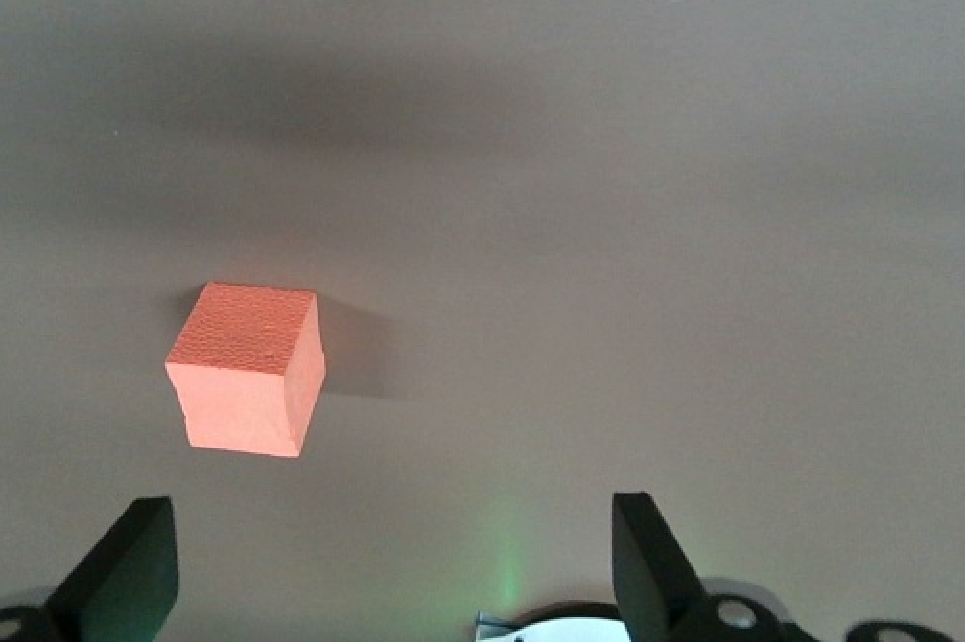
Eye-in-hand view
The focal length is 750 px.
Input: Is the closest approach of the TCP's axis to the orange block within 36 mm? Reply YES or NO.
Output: NO
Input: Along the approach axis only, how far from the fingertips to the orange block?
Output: ~194 mm
